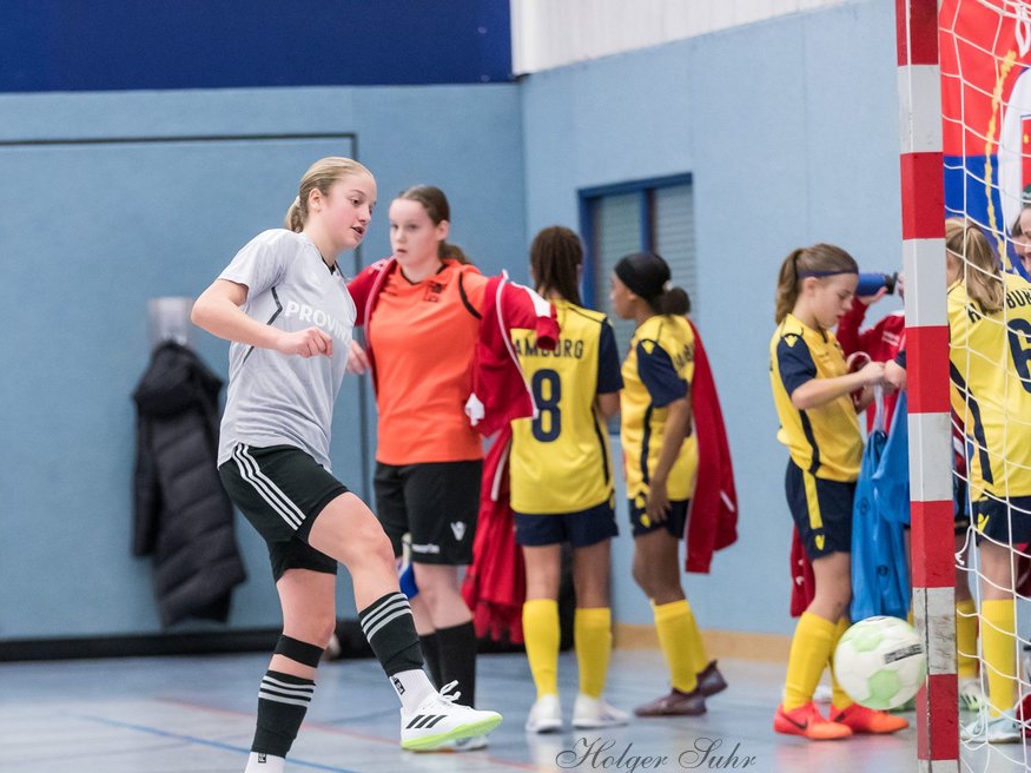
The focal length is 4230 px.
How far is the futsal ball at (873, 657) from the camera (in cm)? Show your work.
Opposite edges: (879, 616), (880, 711)
Real size ≈ 25.6 cm
Apparent size = √((880 - 879)² + (711 - 616)²) = 95 px
Distance = focal length × real size / apparent size = 4230 × 25.6 / 95 = 1139.9 cm
